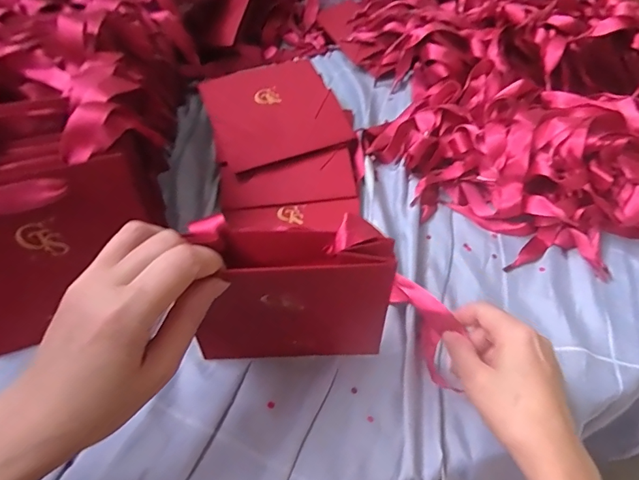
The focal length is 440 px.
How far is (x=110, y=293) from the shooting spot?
0.222 meters

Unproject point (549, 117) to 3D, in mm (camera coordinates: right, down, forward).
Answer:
(240, -128, 433)

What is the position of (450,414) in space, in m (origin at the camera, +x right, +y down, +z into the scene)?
(0.102, 0.134, 0.334)

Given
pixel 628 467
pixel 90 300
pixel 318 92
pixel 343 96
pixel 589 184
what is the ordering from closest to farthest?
1. pixel 90 300
2. pixel 589 184
3. pixel 318 92
4. pixel 343 96
5. pixel 628 467

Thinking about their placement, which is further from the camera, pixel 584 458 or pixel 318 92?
pixel 318 92

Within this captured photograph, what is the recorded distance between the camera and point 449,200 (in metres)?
0.470

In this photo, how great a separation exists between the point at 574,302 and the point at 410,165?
21.0 centimetres

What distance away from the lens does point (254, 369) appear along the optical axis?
0.355 metres

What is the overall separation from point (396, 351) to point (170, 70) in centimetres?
41.5

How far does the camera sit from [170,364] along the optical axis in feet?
0.782

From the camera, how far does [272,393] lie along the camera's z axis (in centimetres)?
34.4

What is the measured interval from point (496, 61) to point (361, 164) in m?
0.215

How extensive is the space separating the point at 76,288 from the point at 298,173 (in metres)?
0.269

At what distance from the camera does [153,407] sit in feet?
1.090

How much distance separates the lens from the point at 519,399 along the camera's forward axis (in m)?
0.261

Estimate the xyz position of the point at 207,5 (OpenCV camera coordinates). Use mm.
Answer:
(-150, -320, 598)

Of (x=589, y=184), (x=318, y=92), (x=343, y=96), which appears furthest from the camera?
(x=343, y=96)

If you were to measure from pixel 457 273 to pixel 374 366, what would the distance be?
0.126 meters

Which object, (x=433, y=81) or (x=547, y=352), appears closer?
(x=547, y=352)

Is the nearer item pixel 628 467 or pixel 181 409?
pixel 181 409

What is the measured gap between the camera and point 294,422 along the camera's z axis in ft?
1.080

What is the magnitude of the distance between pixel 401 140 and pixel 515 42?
202 millimetres

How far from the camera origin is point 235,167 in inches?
18.24
